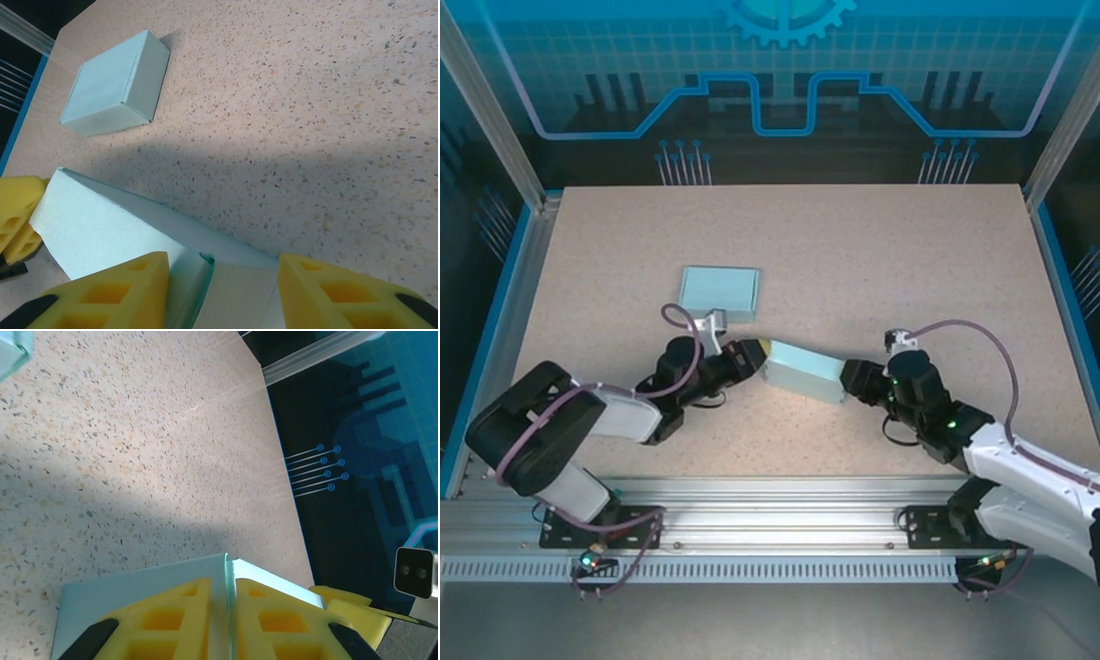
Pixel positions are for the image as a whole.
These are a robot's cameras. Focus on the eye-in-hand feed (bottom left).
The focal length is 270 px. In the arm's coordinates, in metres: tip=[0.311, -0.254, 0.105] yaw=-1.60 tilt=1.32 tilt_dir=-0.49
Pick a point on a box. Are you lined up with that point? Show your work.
Box: pixel (229, 571)
Where the gripper would land if it went straight down: (99, 608)
Gap right in the image ~ 0.001 m
Gap up in the image ~ 0.007 m
Image right, in the arm's axes = (cos(yaw), sin(yaw)) = (cos(-1.60), sin(-1.60)) = (-0.029, -1.000)
Image up, in the arm's axes = (-sin(yaw), cos(yaw)) = (1.000, -0.029)
Move = gap right * image right + gap up * image up = 0.001 * (-0.029, -1.000) + 0.007 * (1.000, -0.029) = (0.007, -0.001) m
New position = tip + move = (0.311, -0.254) + (0.007, -0.001) = (0.318, -0.255) m
Length of the move = sqrt(0.007**2 + (-0.001)**2) = 0.007 m
Lined up (within 0.02 m)? 0.007 < 0.02, so yes
